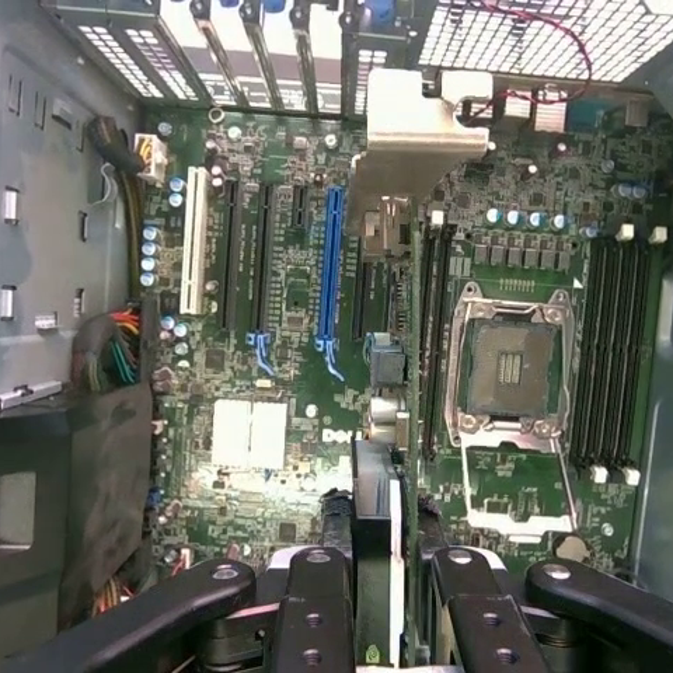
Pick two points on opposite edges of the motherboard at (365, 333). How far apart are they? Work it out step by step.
Actual span: about 30.2 cm
Opposite edges: (163, 328), (652, 341)
Apparent span = sqrt((652 - 163)^2 + (341 - 328)^2) = 489 px
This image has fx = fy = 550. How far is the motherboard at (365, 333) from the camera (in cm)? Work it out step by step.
Distance from the camera = focal length * actual span / apparent span = 550 * 30.2 / 489 = 34.0 cm
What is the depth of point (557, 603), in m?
0.09
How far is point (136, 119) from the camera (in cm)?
32.7
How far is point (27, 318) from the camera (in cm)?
23.4
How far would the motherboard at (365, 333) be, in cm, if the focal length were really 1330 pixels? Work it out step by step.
Distance from the camera = focal length * actual span / apparent span = 1330 * 30.2 / 489 = 82.1 cm
